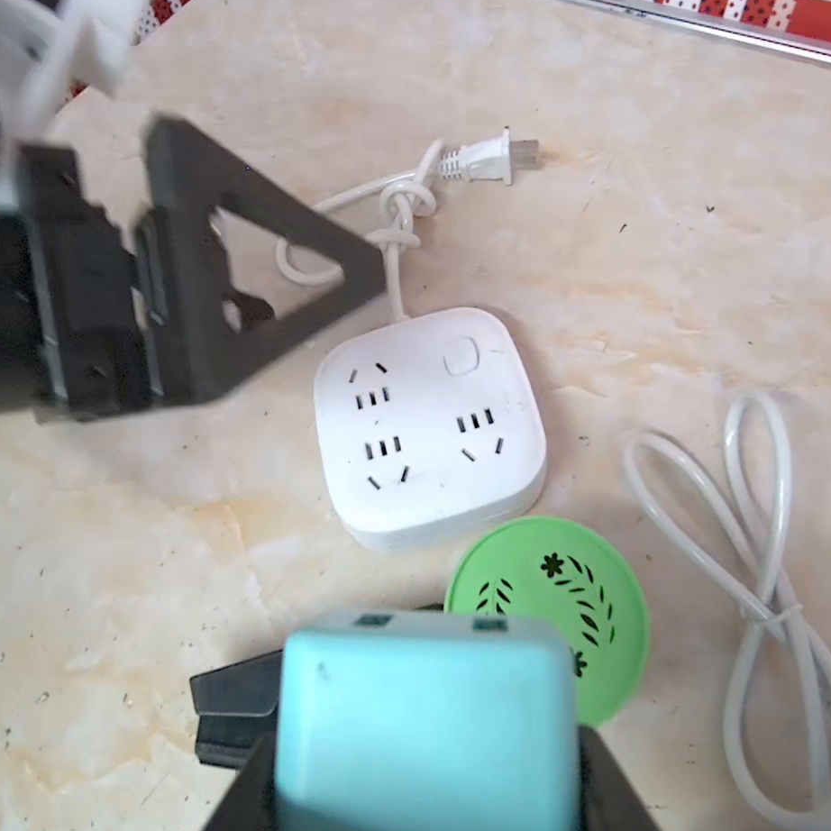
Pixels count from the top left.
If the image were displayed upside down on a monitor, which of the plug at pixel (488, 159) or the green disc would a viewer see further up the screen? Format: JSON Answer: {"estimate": "the green disc"}
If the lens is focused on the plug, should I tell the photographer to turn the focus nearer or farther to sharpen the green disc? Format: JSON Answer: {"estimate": "nearer"}
